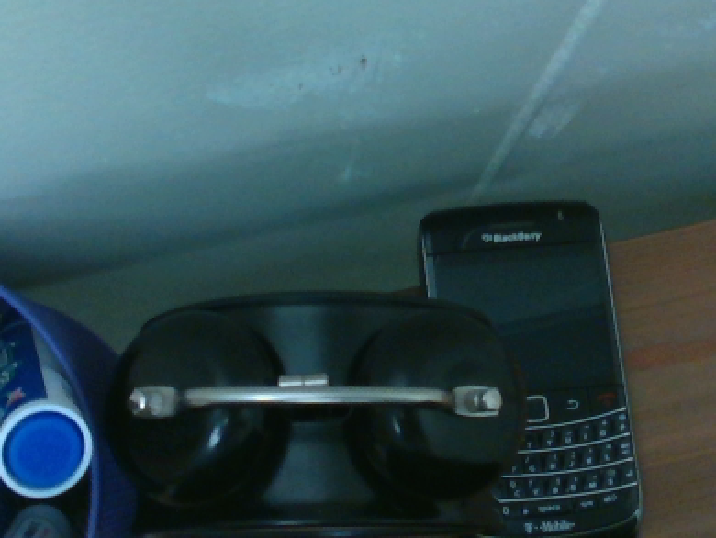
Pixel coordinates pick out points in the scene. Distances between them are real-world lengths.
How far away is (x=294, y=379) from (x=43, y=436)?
5.7 cm

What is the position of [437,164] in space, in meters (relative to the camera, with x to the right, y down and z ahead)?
(0.024, -0.032, 0.340)

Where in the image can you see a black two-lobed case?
[313, 412]

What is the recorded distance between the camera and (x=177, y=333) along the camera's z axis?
0.249 metres

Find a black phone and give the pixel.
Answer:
(535, 375)

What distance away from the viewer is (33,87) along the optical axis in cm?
20.8

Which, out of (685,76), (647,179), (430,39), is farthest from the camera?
(647,179)

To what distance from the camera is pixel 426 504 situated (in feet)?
0.838

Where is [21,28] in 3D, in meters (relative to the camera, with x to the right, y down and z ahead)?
(-0.056, -0.040, 0.183)

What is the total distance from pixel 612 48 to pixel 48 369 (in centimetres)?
15.3

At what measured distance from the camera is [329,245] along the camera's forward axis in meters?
0.410

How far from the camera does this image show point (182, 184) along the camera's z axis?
29.3cm

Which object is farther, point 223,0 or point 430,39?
point 430,39

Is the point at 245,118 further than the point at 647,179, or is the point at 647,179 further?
the point at 647,179

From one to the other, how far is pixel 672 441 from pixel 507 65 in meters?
0.149

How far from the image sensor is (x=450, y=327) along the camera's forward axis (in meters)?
0.254

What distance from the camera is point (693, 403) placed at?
0.357 m

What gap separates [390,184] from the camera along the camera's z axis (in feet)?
1.139

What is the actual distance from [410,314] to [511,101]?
0.232 feet
